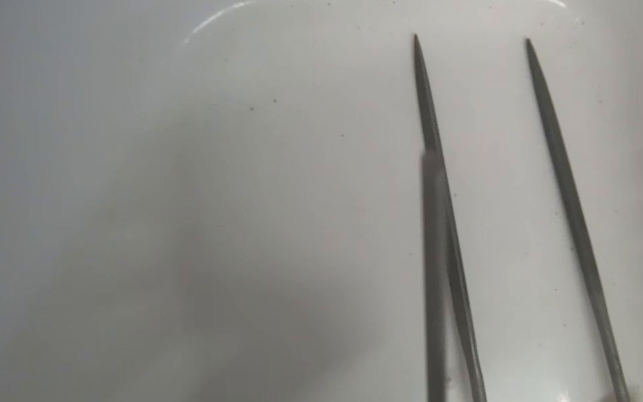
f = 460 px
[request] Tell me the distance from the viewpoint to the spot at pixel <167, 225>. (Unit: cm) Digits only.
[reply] 13.0
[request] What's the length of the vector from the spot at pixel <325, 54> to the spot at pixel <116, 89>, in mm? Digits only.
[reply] 55
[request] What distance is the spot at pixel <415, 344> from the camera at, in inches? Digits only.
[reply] 5.3
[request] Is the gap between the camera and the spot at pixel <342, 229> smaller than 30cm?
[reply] Yes.
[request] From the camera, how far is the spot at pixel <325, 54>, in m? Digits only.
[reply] 0.132
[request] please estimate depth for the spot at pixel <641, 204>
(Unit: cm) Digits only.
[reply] 13.5
